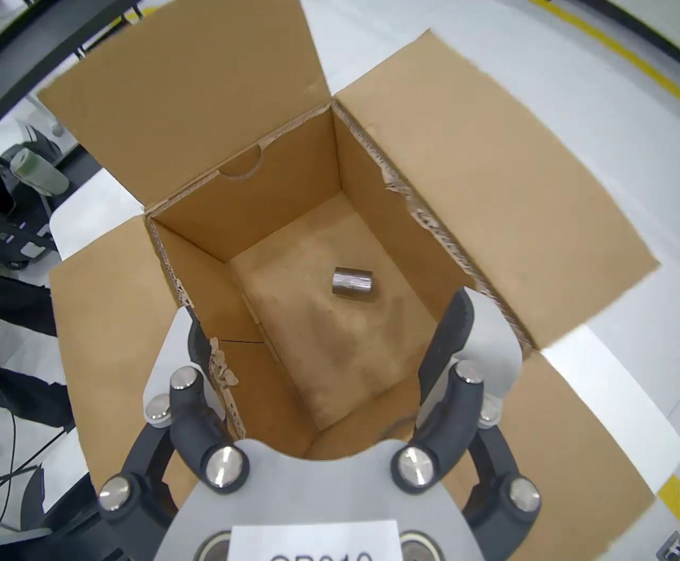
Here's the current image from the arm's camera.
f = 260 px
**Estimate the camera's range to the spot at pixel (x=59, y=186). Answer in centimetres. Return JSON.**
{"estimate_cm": 73.1}

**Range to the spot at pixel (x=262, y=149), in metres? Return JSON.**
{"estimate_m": 0.276}

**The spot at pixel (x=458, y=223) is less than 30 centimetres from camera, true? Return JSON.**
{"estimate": true}

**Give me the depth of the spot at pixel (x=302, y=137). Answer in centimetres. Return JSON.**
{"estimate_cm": 28.9}

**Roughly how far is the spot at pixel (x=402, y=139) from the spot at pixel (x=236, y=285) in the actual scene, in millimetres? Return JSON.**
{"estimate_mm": 300}

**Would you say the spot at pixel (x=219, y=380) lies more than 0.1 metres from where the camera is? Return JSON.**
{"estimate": true}

